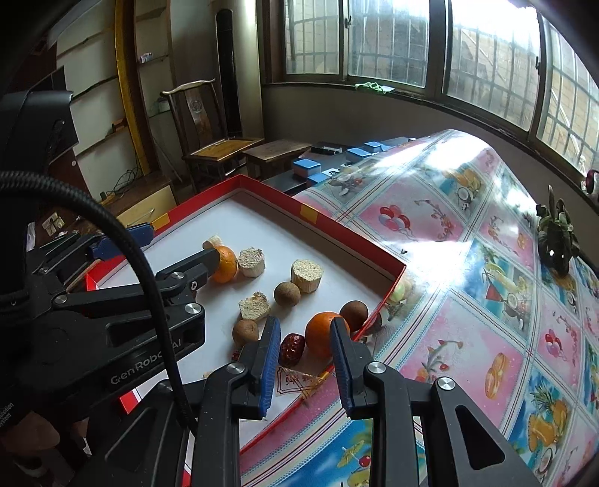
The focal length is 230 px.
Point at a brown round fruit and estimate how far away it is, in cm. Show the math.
Pixel: (354, 315)
Edge pixels: (348, 302), (362, 325)
Size in pixels = √((362 − 348)² + (325 − 302)²) = 27 px
Actual size ≈ 2.2 cm
Depth = focal length × actual size / size in pixels = 230 × 2.2 / 27 = 18.7 cm
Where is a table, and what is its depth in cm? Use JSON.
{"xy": [468, 300], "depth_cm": 20.8}
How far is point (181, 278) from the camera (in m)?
0.098
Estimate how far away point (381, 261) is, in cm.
22.1
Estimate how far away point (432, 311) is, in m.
0.203
